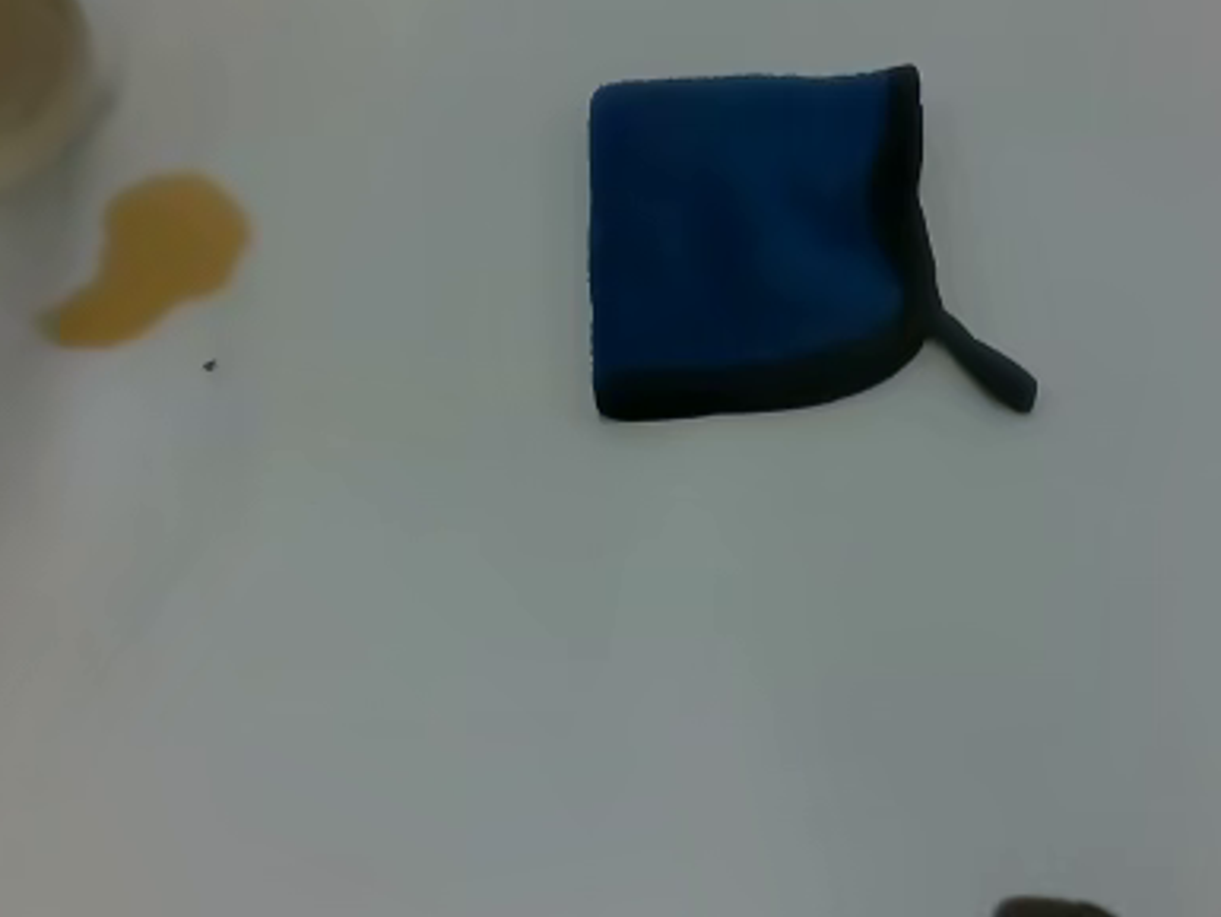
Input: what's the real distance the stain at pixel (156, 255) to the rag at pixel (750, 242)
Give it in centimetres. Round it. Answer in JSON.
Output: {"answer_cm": 19}
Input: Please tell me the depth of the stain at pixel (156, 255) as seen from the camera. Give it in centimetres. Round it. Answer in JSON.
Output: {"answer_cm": 62}
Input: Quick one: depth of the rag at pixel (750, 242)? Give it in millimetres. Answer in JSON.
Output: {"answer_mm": 596}
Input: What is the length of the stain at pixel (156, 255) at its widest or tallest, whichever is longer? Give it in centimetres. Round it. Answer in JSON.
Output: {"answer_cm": 7}
